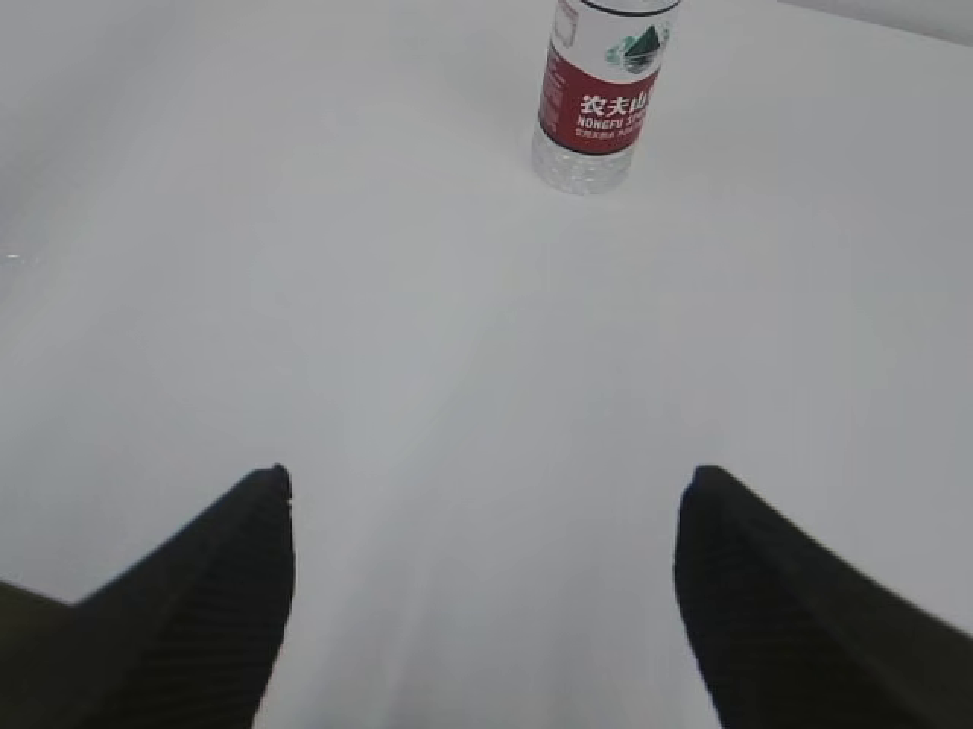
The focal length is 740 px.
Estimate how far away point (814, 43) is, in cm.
57.0
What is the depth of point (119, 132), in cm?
45.9
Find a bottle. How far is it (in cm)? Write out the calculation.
Position in the image: (602, 96)
Endpoints: (541, 81), (649, 101)
Apparent span = √((649 − 541)² + (101 − 81)²) = 110 px
True span ≈ 6.1 cm
Depth = focal length × true span ÷ apparent span = 740 × 6.1 ÷ 110 = 41.0 cm
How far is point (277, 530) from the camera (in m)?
0.108
